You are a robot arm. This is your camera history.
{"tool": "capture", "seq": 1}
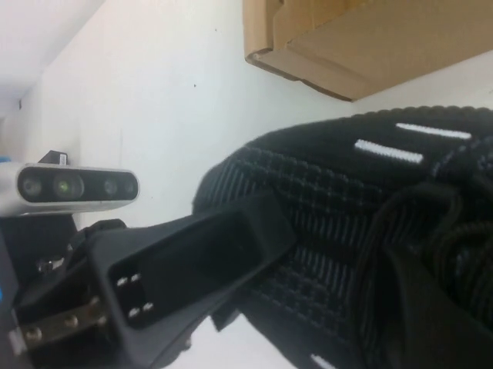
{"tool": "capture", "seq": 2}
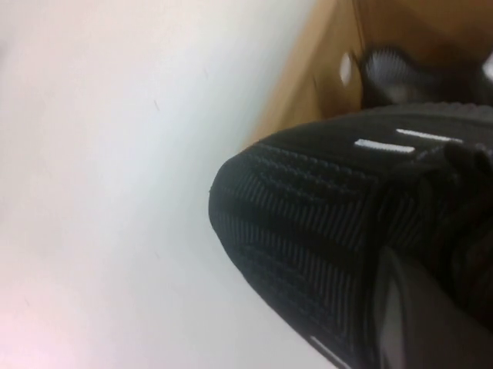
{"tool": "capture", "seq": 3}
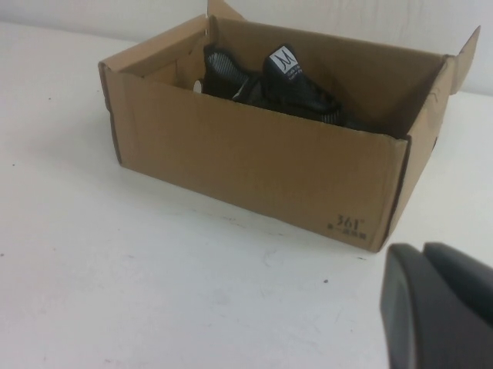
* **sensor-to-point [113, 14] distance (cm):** 92.5
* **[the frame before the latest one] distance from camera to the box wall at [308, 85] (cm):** 39.1
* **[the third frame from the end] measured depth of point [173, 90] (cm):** 63.3
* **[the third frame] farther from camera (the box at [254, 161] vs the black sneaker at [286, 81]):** black sneaker
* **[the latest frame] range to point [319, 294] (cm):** 39.9
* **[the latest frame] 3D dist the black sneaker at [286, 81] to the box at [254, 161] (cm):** 13.4
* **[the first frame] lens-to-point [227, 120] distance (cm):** 54.2
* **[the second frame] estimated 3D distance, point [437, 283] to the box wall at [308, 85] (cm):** 31.8
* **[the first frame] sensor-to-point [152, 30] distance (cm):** 69.7
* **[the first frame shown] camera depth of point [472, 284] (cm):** 9.5
